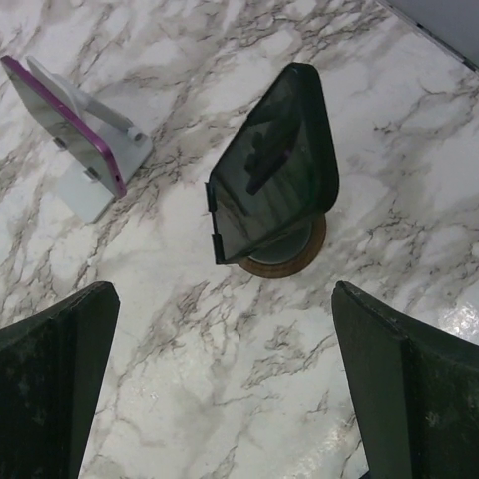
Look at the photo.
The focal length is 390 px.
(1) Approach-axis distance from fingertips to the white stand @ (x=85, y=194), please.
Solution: Around 0.221 m
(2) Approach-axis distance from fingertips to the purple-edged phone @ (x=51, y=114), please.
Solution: Around 0.211 m
